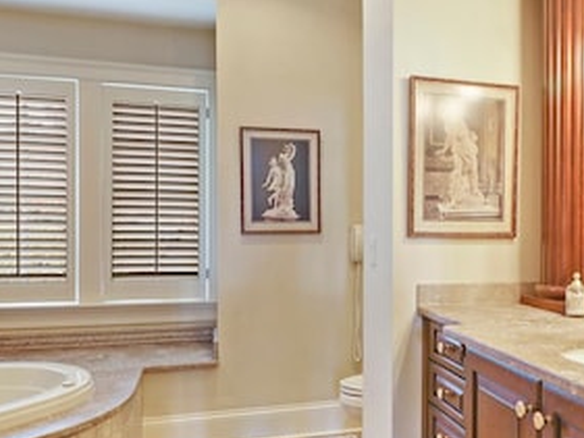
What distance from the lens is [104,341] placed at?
4.07m

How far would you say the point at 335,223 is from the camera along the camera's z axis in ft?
12.1

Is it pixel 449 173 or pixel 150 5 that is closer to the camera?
pixel 449 173

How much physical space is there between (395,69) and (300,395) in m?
2.17

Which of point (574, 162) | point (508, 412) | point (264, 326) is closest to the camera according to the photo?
point (508, 412)

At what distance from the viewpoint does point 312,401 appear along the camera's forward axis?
365 cm

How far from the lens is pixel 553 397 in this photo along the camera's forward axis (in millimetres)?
1244

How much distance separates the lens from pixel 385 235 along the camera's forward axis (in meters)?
2.37

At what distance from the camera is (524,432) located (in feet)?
4.46

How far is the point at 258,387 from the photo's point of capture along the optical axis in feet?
11.9

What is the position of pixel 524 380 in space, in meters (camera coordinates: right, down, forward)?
(0.57, 0.40, 1.37)

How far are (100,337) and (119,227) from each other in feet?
2.30

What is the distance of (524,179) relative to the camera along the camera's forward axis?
7.75 ft

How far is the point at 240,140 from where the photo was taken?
3641 mm

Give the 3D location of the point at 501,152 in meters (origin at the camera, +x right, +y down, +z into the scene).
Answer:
(0.86, -0.27, 2.33)

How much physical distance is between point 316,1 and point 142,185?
5.29 feet

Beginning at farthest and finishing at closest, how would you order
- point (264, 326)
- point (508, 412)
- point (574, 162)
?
point (264, 326), point (574, 162), point (508, 412)

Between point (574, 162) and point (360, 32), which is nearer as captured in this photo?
point (574, 162)

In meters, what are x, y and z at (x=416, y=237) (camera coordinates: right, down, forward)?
(0.50, 0.08, 2.31)

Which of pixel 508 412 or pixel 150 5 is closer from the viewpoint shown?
pixel 508 412

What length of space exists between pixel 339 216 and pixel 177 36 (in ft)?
5.35

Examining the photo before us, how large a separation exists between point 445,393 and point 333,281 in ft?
5.66

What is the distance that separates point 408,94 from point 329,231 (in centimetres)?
153
